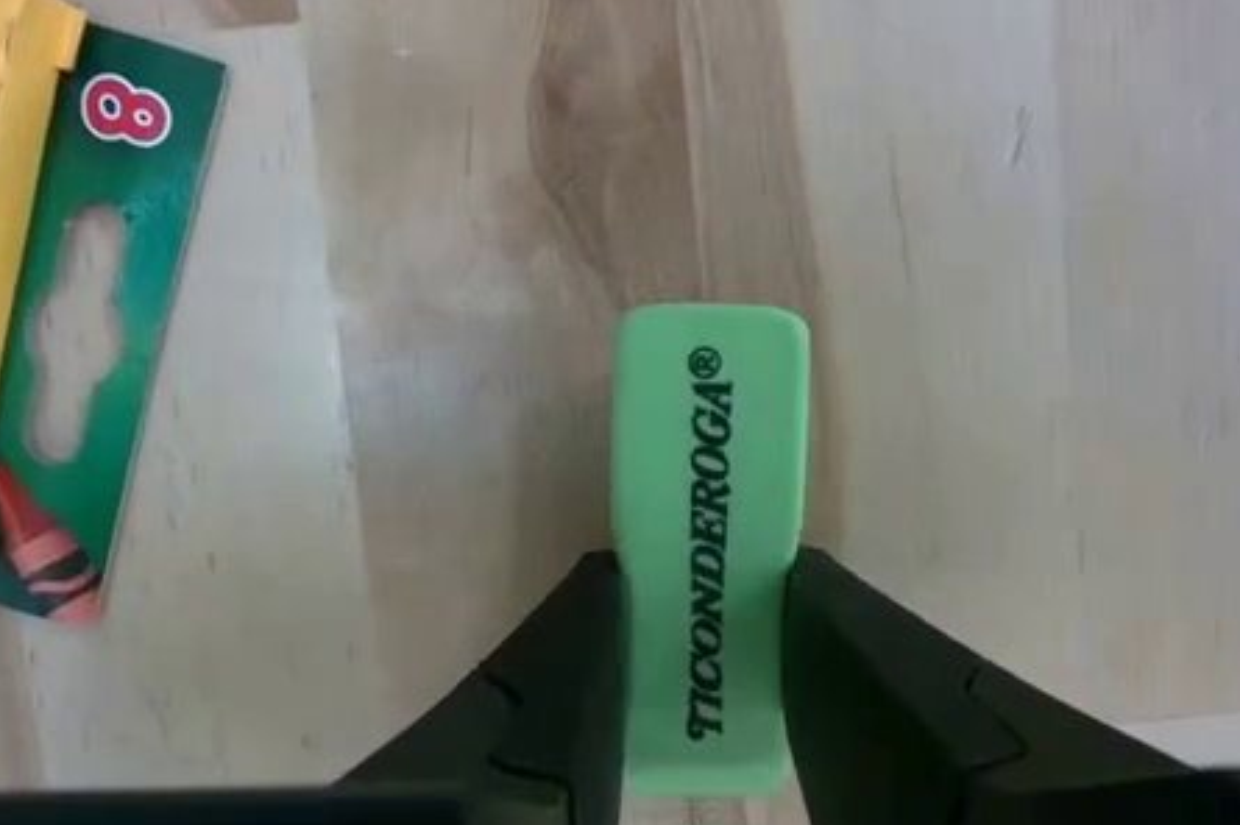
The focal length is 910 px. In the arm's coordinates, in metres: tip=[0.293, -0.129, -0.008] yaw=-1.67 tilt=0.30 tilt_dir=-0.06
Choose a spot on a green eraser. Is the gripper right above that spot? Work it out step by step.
Green eraser: at (709, 533)
Going straight down, the gripper lands at: (716, 600)
Offset right in the image ~ -0.001 m
Offset up in the image ~ 0.009 m
Image right, in the arm's axes = (cos(yaw), sin(yaw)) = (cos(-1.67), sin(-1.67)) = (-0.099, -0.995)
Image up, in the arm's axes = (-sin(yaw), cos(yaw)) = (0.995, -0.099)
Move = offset right * image right + offset up * image up = -0.001 * (-0.099, -0.995) + 0.009 * (0.995, -0.099) = (0.009, 0.000) m
New position = tip + move = (0.293, -0.129) + (0.009, 0.000) = (0.302, -0.129) m
Distance to move = sqrt(0.009**2 + 0.000**2) = 0.009 m
Lined up (within 0.02 m)? 0.009 < 0.02, so yes
